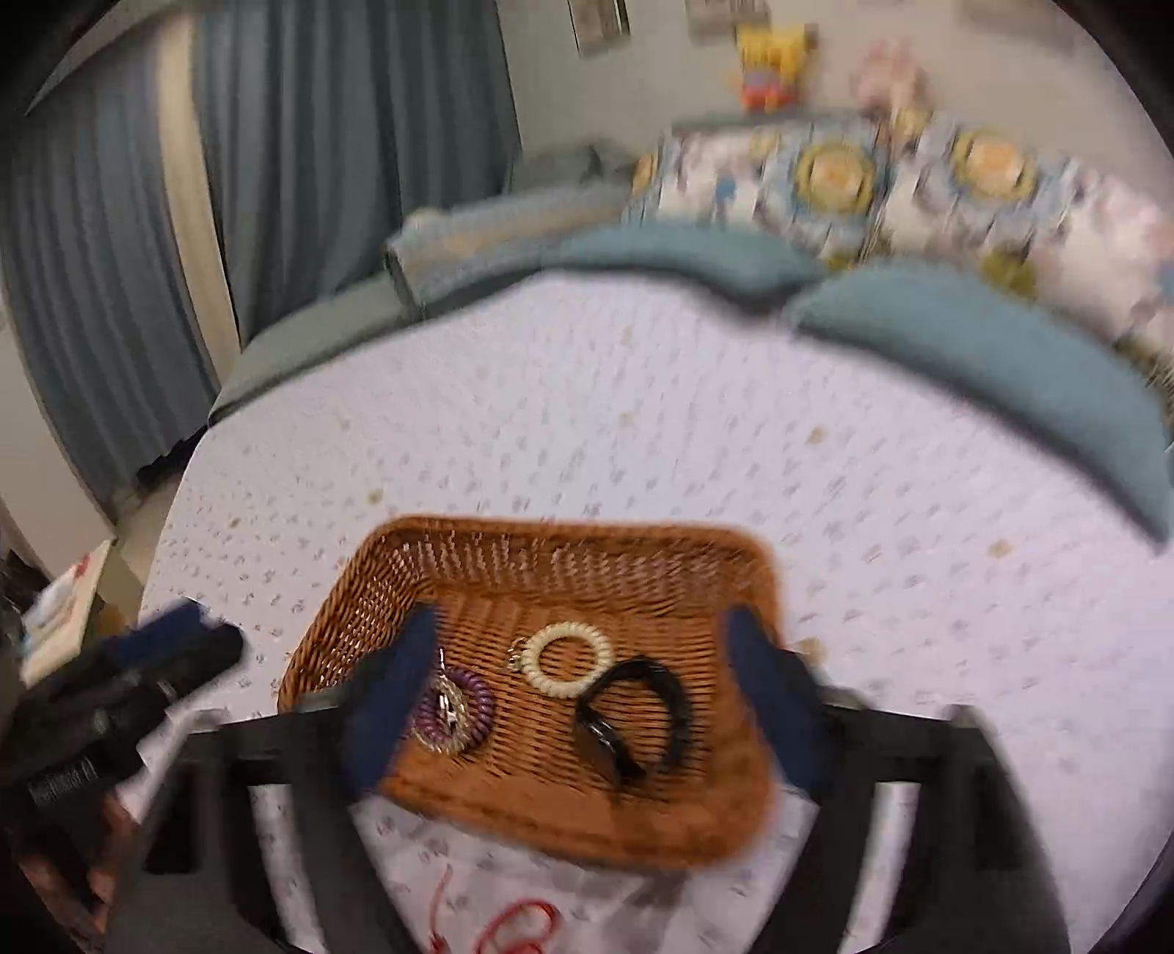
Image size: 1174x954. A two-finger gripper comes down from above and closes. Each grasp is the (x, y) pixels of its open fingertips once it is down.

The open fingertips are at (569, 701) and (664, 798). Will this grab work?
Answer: Yes

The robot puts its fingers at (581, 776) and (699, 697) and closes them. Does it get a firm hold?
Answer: Yes

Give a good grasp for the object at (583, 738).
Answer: [[558, 729], [710, 727]]

